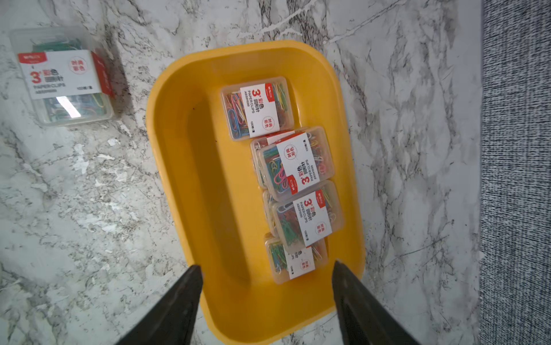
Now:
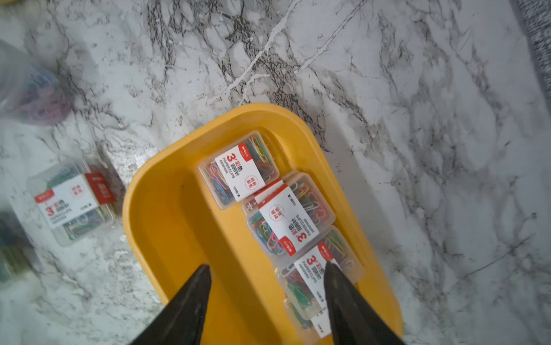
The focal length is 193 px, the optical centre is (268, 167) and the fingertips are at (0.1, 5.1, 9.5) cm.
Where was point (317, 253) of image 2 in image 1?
[313, 198]
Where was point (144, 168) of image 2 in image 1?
[176, 64]
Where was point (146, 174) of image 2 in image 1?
[177, 71]
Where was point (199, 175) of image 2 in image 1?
[216, 101]
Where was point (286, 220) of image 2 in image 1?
[297, 161]
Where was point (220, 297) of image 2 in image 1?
[205, 229]
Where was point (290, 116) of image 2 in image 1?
[327, 69]
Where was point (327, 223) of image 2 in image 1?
[325, 177]
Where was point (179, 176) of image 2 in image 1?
[195, 96]
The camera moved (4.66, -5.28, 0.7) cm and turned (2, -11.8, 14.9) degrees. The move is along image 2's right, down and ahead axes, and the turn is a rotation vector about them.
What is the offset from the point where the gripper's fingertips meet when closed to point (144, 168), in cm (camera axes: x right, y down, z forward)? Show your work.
Match in image 1: (176, 64)
Lens distortion: small, but non-square pixels can throw off triangulation
Depth by eye: about 14.5 cm
Right of the camera = (x - centre x) * depth / focal length = (144 - 268) * 14.5 / 193 = -9.3 cm
Down from the camera = (y - centre y) * depth / focal length = (168 - 167) * 14.5 / 193 = 0.1 cm
Offset = (right, down, depth) - fingertips = (-9.3, 0.1, 14.5) - (0.1, 5.1, 9.5) = (-9.4, -5.0, 5.0) cm
Between the fingers? no
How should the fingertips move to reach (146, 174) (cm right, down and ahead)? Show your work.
Match in image 1: (177, 71)
Lens distortion: small, but non-square pixels can throw off triangulation
Depth by eye: about 14.7 cm
Right of the camera = (x - centre x) * depth / focal length = (146 - 268) * 14.7 / 193 = -9.3 cm
Down from the camera = (y - centre y) * depth / focal length = (174 - 167) * 14.7 / 193 = 0.5 cm
Offset = (right, down, depth) - fingertips = (-9.3, 0.5, 14.7) - (0.1, 5.1, 9.5) = (-9.4, -4.6, 5.2) cm
Between the fingers? no
